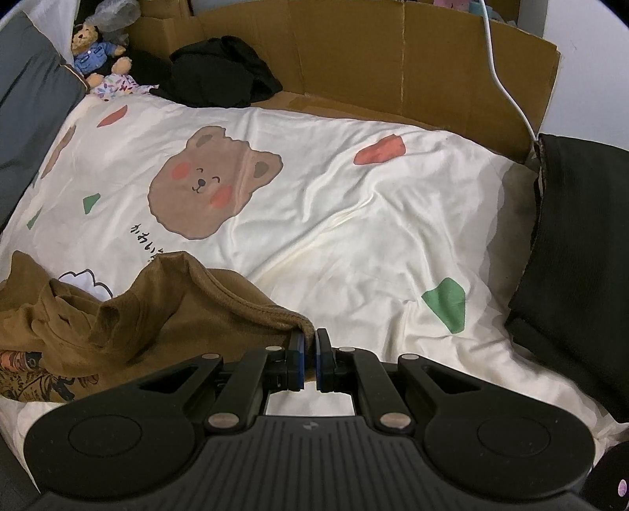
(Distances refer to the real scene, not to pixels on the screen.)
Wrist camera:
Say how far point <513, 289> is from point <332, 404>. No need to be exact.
22 centimeters.

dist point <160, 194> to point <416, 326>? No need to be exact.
38 centimeters.

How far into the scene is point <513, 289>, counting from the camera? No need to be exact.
26 centimeters.

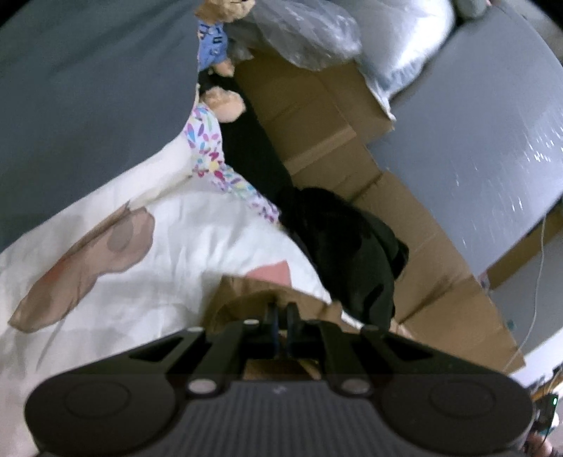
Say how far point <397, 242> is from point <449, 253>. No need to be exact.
15 centimeters.

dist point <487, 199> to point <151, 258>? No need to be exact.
61 centimeters.

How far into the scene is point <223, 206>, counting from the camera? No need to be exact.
30 centimeters.

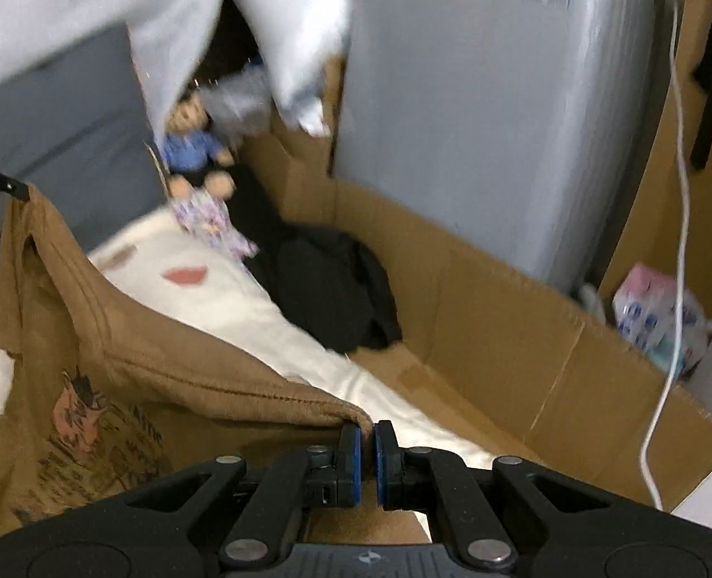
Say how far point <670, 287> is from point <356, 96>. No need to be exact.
66 centimeters.

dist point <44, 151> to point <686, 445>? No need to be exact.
106 centimeters.

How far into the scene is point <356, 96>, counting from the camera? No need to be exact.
70 centimeters.

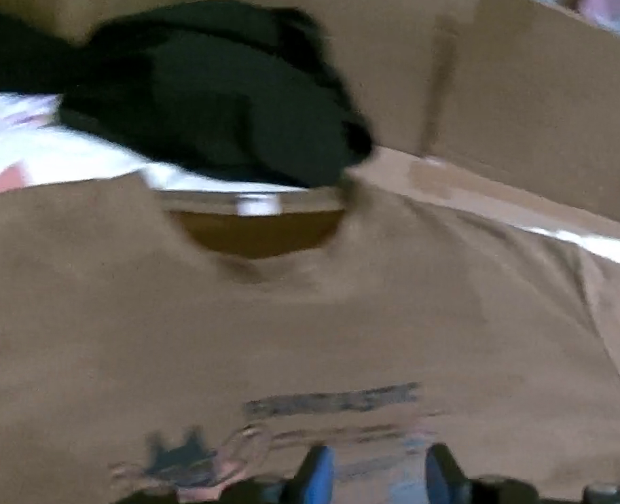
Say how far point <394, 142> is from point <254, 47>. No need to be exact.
20 centimeters.

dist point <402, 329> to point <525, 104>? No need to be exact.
29 centimeters.

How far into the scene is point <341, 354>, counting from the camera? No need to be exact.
34 centimeters.

